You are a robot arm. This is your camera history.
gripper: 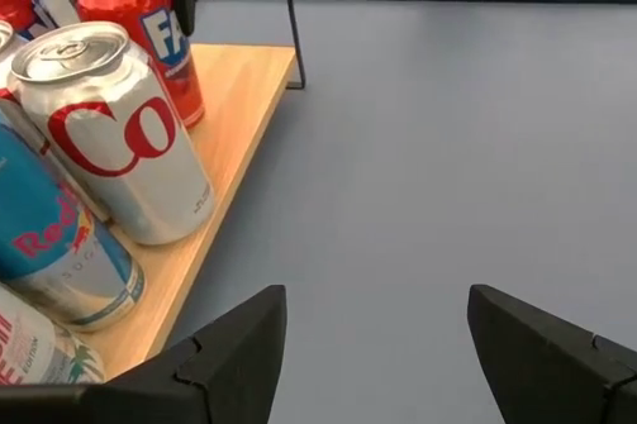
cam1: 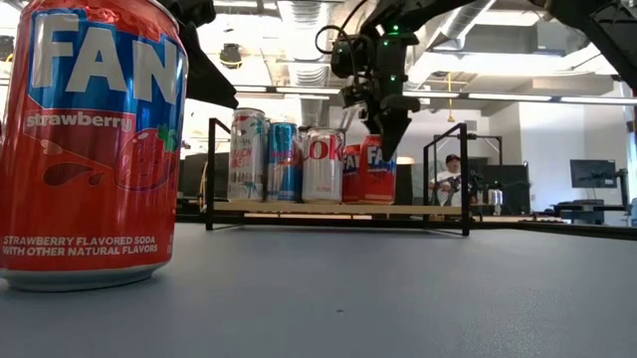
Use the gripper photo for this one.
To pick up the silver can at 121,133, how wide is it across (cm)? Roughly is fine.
6 cm
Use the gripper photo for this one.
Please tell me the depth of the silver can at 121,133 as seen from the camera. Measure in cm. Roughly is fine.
20 cm
